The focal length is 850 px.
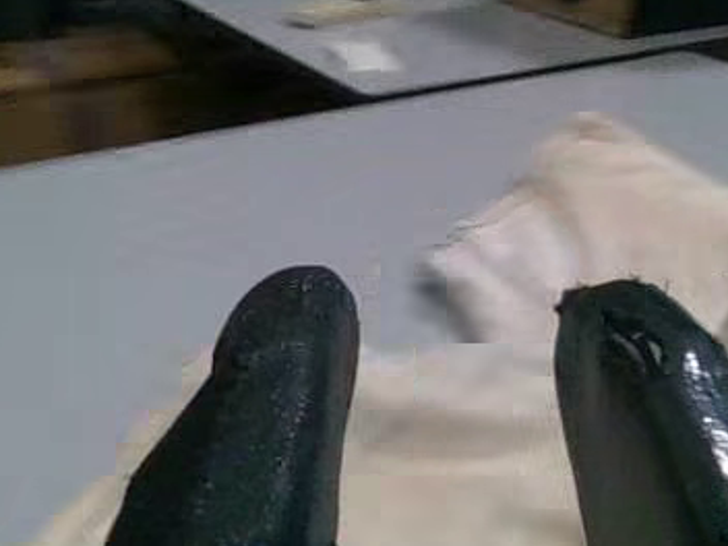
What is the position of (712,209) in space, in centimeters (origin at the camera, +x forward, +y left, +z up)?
(49.7, -21.1, 3.8)

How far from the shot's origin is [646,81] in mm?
777

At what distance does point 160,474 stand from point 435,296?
0.372 metres

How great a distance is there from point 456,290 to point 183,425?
36.4cm

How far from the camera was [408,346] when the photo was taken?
394 millimetres

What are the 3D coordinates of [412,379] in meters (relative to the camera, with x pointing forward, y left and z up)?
(0.366, -0.022, -0.046)

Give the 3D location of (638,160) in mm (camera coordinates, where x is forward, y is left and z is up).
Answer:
(550, -183, 75)

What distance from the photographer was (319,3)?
3.064ft

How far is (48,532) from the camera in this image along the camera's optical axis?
0.300 meters

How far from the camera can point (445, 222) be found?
51.4 cm

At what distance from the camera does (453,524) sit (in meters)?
0.298

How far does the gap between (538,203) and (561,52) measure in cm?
38.1

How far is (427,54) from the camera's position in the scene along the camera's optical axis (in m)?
0.829

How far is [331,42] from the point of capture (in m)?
0.860

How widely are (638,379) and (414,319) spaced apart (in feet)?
1.125

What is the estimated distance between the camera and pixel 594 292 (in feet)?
0.298
